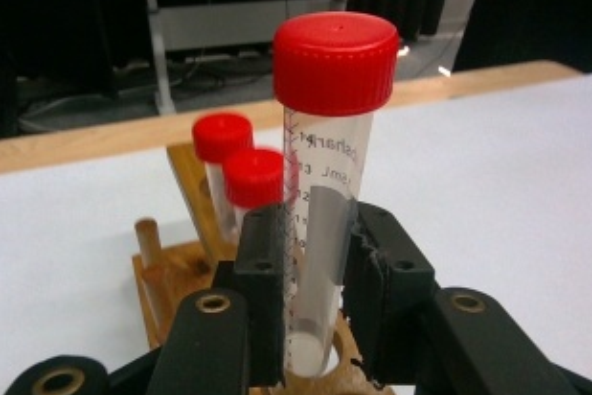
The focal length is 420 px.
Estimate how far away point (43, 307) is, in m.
0.24
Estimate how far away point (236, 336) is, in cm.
6.2
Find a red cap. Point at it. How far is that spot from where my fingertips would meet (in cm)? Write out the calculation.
Where the fingertips would meet: at (311, 252), depth ~ 11.4 cm
Red cap: at (334, 46), depth ~ 5.7 cm
Forward = object depth - fingertip depth = 5.7 - 11.4 = -5.7 cm
Right of the fingertips ~ -0.2 cm
Down from the fingertips ~ -3.2 cm
Distance = sqrt(forward**2 + right**2 + down**2) = sqrt((-5.7)**2 + (-0.2)**2 + (-3.2)**2) = 6.5 cm
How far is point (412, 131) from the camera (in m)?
0.42
